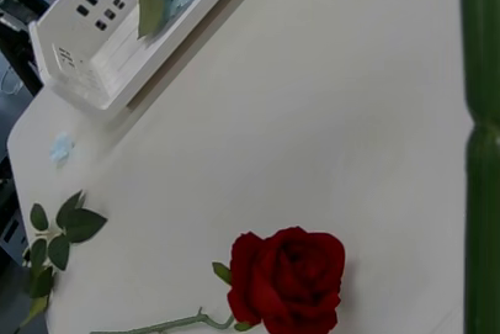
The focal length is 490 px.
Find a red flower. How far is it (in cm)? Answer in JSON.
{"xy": [296, 285], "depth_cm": 32.7}
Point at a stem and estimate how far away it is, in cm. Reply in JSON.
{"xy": [200, 317], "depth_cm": 43.4}
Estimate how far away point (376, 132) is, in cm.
41.4
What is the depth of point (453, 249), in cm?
32.7
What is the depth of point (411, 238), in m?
0.349
